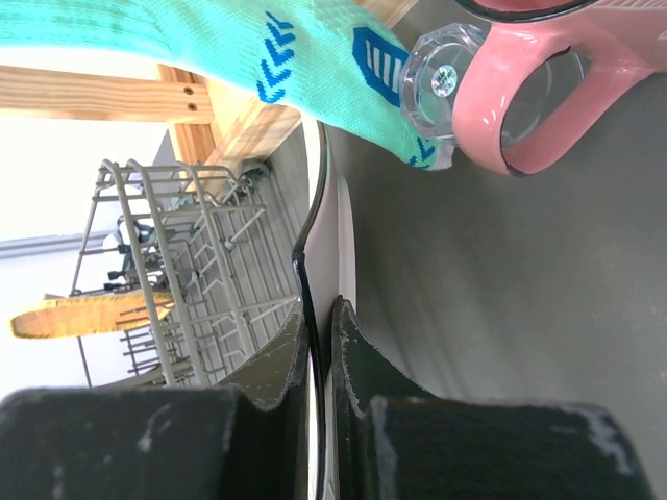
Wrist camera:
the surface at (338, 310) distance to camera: 5.2 in
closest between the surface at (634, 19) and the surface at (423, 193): The surface at (634, 19)
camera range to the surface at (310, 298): 4.6 in
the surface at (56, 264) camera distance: 37.8 in
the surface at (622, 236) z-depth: 7.5 in
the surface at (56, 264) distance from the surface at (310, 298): 41.9 in
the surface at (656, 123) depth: 6.8 in
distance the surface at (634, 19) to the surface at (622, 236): 4.8 in
